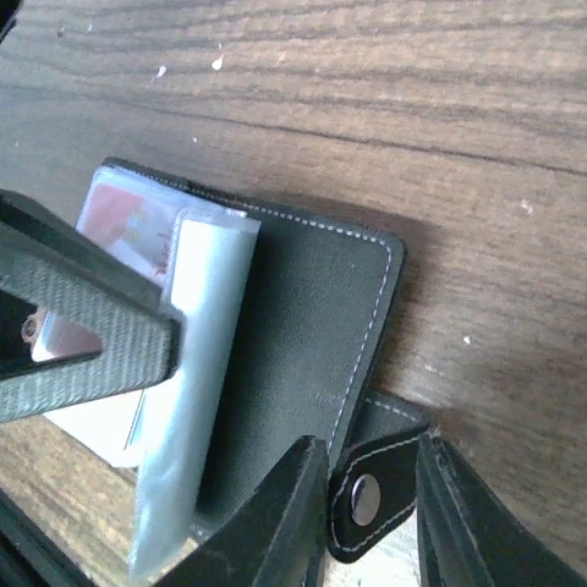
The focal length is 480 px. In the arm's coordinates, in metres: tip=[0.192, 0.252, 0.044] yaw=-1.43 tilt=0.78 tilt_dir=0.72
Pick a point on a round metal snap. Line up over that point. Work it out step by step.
Round metal snap: at (365, 494)
Going straight down, the gripper lands at: (372, 465)
Offset right in the picture ≈ -0.001 m
Offset up in the picture ≈ -0.005 m
Picture right, in the arm's axes = (cos(yaw), sin(yaw)) = (cos(-1.43), sin(-1.43)) = (0.140, -0.990)
Picture up, in the arm's axes = (-sin(yaw), cos(yaw)) = (0.990, 0.140)
Move = offset right × picture right + offset up × picture up = -0.001 × (0.140, -0.990) + (-0.005) × (0.990, 0.140) = (-0.005, 0.000) m
Goal = tip + move = (0.192, 0.252) + (-0.005, 0.000) = (0.187, 0.252) m
Length of the move = √((-0.005)² + 0.000²) = 0.005 m
Lined up to begin with (within 0.02 m)? 0.005 < 0.02, so yes
